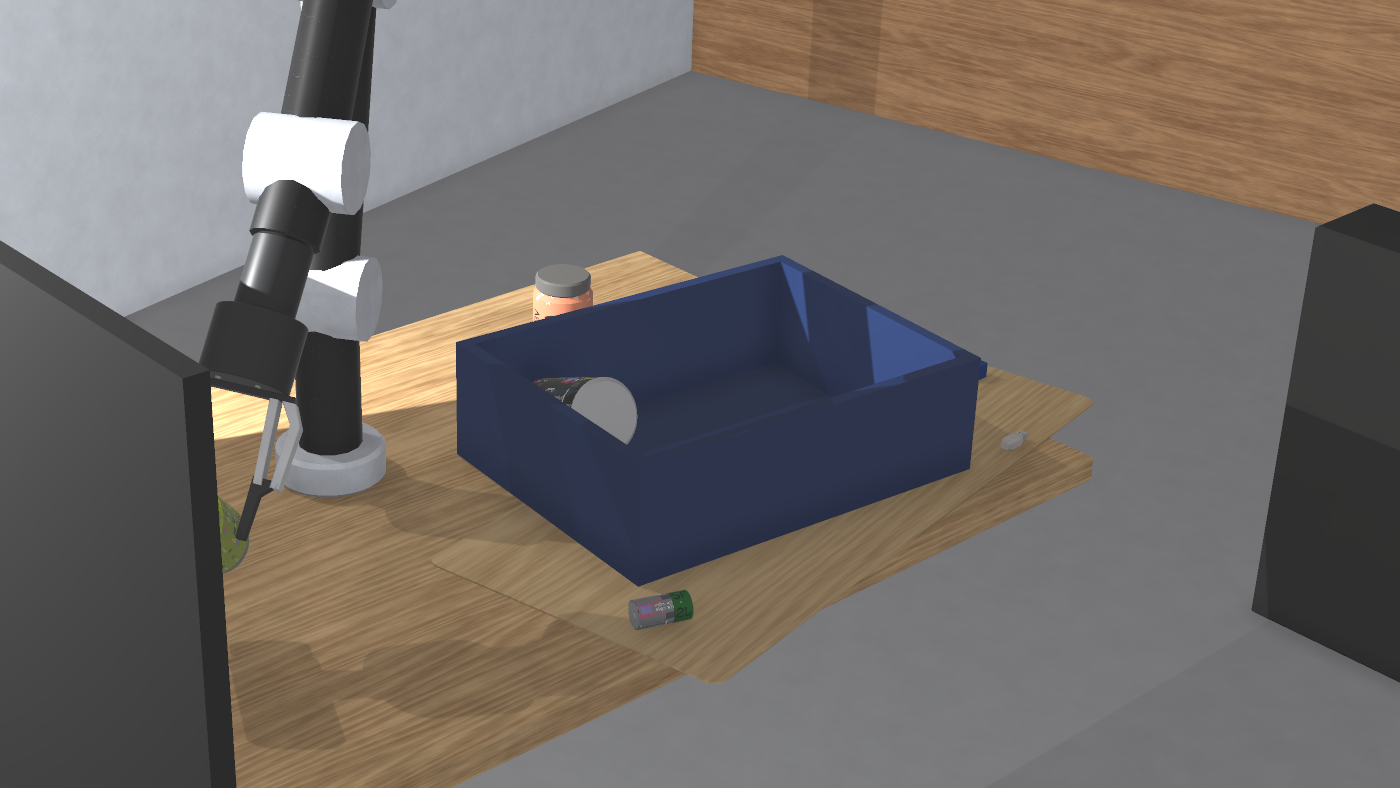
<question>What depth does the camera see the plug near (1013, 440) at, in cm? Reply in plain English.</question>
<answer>It's about 226cm away.</answer>
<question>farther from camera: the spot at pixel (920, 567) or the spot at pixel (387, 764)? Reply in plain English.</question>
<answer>The spot at pixel (920, 567), I'd say.</answer>
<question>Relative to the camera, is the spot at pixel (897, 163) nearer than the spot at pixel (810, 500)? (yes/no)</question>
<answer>No.</answer>
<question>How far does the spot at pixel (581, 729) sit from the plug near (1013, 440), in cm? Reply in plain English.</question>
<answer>132cm</answer>
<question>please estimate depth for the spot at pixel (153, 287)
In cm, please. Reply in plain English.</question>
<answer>Roughly 471cm from the viewpoint.</answer>
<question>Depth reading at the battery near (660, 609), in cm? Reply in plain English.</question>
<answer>Maybe 193cm.</answer>
